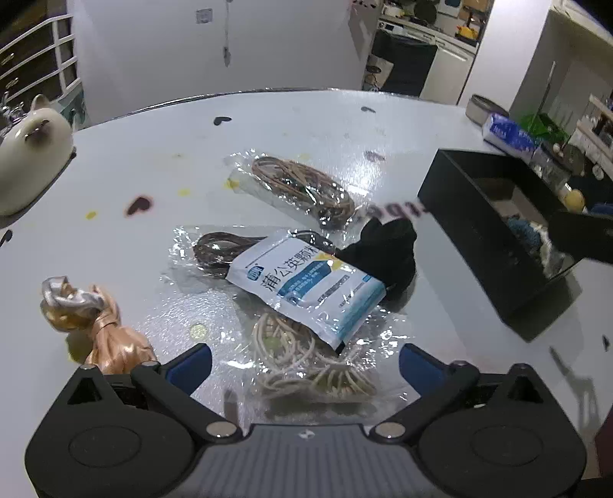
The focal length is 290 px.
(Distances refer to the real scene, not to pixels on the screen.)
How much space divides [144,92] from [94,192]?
2.766ft

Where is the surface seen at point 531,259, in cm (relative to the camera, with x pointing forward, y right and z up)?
(18.5, 19.0, 1.8)

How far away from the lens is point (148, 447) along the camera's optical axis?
0.158ft

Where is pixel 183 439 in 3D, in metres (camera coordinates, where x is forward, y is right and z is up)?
(0.053, -0.028, -0.036)

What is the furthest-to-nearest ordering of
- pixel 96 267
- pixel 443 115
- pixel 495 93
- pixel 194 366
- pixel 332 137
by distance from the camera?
pixel 495 93, pixel 443 115, pixel 332 137, pixel 96 267, pixel 194 366

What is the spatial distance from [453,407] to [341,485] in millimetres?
46

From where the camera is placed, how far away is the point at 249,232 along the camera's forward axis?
250 millimetres

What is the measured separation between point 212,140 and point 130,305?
0.245 m

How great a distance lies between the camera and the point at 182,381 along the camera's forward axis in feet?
0.332

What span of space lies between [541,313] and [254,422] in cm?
31.5

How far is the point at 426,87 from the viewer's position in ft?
5.986

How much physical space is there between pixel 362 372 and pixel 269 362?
0.178 feet

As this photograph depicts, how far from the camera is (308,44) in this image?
0.822 metres

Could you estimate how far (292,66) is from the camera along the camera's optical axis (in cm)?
88.7

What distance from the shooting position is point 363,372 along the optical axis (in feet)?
0.526

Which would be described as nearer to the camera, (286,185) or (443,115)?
(286,185)

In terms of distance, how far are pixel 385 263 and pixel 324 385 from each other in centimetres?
10.0

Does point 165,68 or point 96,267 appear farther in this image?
point 165,68

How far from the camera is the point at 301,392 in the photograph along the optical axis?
0.511ft

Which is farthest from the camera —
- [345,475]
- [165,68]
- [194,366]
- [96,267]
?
[165,68]

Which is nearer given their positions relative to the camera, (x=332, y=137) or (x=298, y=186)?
(x=298, y=186)

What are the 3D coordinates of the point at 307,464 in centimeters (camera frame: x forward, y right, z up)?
(5.0, 0.0, -3.8)

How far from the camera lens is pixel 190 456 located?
0.048 meters
